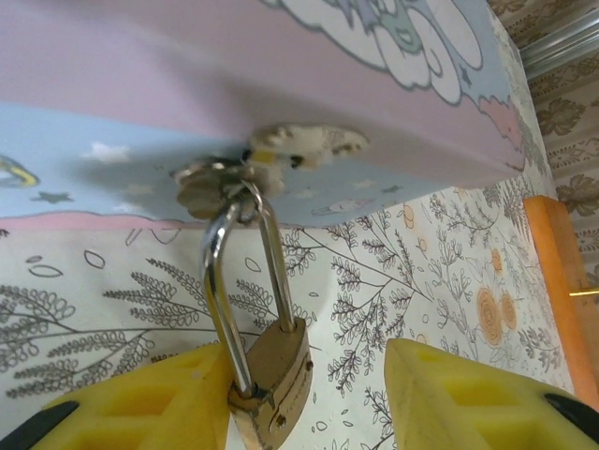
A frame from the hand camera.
Please determine how far apart the padlock near <273, 374> and the hasp near <214, 178> are. Use millimeters. Reply in plain English. Roughly 54 millimeters.
Please determine how far apart point <540, 223> and point <363, 418> are. Use millimeters. Reply in plain English. Roughly 334 millimeters.
Please determine how far apart point <333, 368> and point <308, 220> are. Use millimeters. Reply in plain English. Roughly 57 millimeters.
